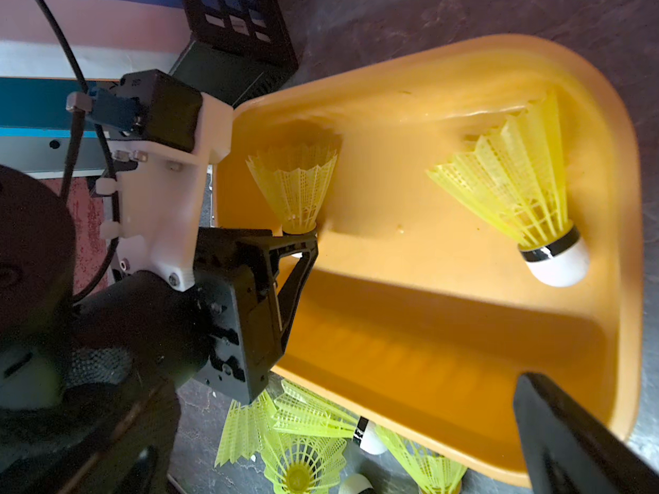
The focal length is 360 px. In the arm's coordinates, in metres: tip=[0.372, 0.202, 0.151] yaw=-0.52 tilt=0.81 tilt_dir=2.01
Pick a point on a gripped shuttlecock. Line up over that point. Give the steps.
Gripped shuttlecock: at (508, 182)
Where the gripper would land: (506, 287)
Error right in the picture ≈ 0.014 m
Error up in the picture ≈ 0.054 m
Picture right, in the arm's axes = (cos(yaw), sin(yaw)) = (cos(-0.52), sin(-0.52)) = (0.868, -0.497)
Picture up, in the arm's axes = (-sin(yaw), cos(yaw)) = (0.497, 0.868)
Move = error right × picture right + error up × picture up = 0.014 × (0.868, -0.497) + 0.054 × (0.497, 0.868) = (0.039, 0.040) m
New position = tip + move = (0.372, 0.202) + (0.039, 0.040) = (0.411, 0.242) m
Distance to move = √(0.039² + 0.040²) = 0.056 m
Lined up before moving (within 0.02 m)? 0.056 ≥ 0.02, so no
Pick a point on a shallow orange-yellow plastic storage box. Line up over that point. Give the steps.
Shallow orange-yellow plastic storage box: at (427, 317)
Where the gripper would land: (506, 287)
Error right in the picture ≈ -0.048 m
Error up in the picture ≈ -0.027 m
Picture right, in the arm's axes = (cos(yaw), sin(yaw)) = (cos(-0.52), sin(-0.52)) = (0.868, -0.497)
Picture up, in the arm's axes = (-sin(yaw), cos(yaw)) = (0.497, 0.868)
Move = error right × picture right + error up × picture up = -0.048 × (0.868, -0.497) + (-0.027) × (0.497, 0.868) = (-0.055, 0.000) m
New position = tip + move = (0.372, 0.202) + (-0.055, 0.000) = (0.317, 0.202) m
Distance to move = √((-0.055)² + 0.000²) = 0.055 m
Lined up before moving (within 0.02 m)? 0.055 ≥ 0.02, so no
